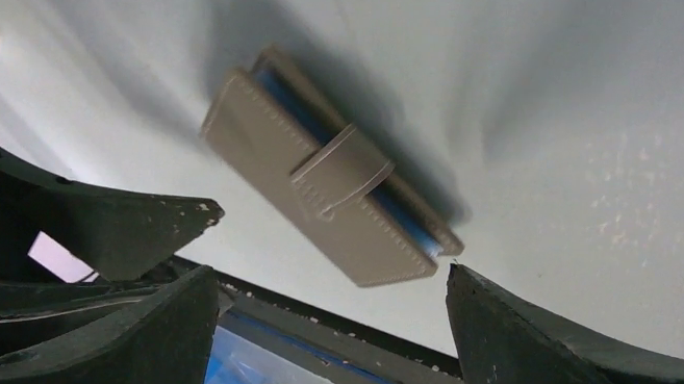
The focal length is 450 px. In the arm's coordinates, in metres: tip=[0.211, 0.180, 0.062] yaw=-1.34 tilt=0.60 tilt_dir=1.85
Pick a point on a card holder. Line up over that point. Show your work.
Card holder: pixel (328, 181)
Spot straight below the gripper: (373, 220)
Gap right in the image ≈ -0.019 m
Gap up in the image ≈ 0.011 m
Image right, in the arm's axes = (cos(yaw), sin(yaw)) = (cos(-1.34), sin(-1.34)) = (0.229, -0.973)
Image up, in the arm's axes = (-sin(yaw), cos(yaw)) = (0.973, 0.229)
Move = gap right · image right + gap up · image up = -0.019 · (0.229, -0.973) + 0.011 · (0.973, 0.229) = (0.006, 0.021) m
Target = tip + move = (0.211, 0.180) + (0.006, 0.021) = (0.217, 0.201) m
Distance to move = √(0.006² + 0.021²) = 0.022 m
Lined up before moving (within 0.02 m)? 0.022 ≥ 0.02, so no
